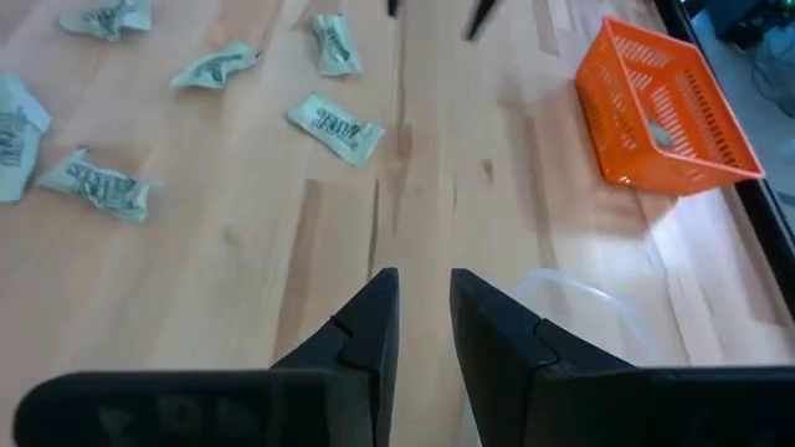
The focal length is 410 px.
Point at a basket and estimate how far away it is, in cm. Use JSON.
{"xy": [647, 81], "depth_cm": 40.1}
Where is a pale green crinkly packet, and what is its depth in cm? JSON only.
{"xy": [208, 73], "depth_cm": 24.7}
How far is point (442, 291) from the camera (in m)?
0.24
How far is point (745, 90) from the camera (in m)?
2.47
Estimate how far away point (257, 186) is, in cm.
23.3
